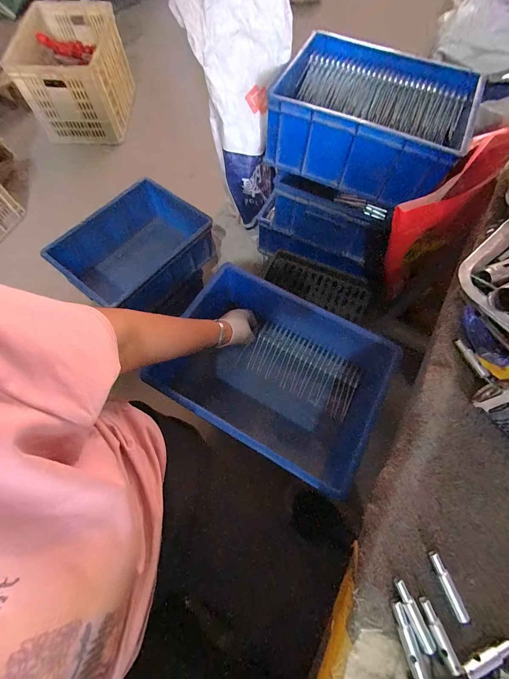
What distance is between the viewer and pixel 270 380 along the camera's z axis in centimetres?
64.4

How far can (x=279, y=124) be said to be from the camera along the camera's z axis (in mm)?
626

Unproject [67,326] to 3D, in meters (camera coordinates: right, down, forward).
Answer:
(-0.156, -0.011, 0.230)

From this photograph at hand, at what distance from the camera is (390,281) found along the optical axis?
67.4 centimetres

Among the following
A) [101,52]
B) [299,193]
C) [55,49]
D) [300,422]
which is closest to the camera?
[300,422]

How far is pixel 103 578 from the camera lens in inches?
8.91

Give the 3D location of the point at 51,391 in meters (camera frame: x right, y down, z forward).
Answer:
(-0.135, 0.034, 0.184)

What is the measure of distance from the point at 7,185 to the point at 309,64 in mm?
1358

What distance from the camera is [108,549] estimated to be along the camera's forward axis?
0.762 ft

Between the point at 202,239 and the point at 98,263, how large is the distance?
360 mm

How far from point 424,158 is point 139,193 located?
2.484 feet

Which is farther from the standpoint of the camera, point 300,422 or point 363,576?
point 300,422

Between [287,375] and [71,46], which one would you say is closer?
[287,375]

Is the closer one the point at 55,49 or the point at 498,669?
the point at 498,669

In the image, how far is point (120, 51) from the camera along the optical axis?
4.208 feet

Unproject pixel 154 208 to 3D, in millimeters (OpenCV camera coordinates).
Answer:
(-317, -418, 880)

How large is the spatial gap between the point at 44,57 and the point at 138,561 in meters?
2.33

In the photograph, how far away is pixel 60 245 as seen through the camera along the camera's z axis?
855 millimetres

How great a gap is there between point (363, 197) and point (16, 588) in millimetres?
823

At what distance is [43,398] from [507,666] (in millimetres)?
432

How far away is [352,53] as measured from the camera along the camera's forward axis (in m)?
0.65

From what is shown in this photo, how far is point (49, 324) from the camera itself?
209 mm

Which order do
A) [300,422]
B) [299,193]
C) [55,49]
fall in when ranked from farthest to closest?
[55,49] > [299,193] > [300,422]
